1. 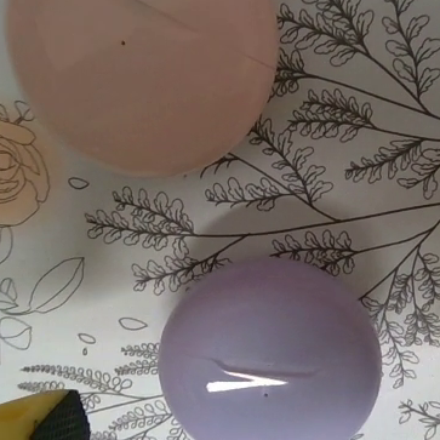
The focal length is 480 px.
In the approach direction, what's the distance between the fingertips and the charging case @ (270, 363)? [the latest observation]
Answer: 0.009 metres.
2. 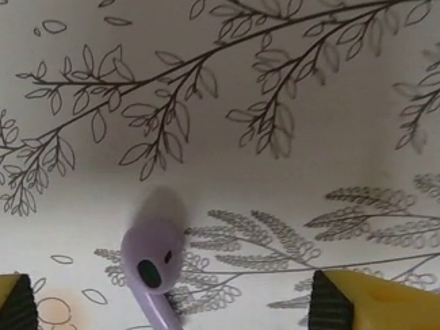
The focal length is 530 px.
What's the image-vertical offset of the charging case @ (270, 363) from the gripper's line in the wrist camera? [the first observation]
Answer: 0.004 metres up.
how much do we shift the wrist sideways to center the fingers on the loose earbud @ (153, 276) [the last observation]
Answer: 0.004 metres to the left.
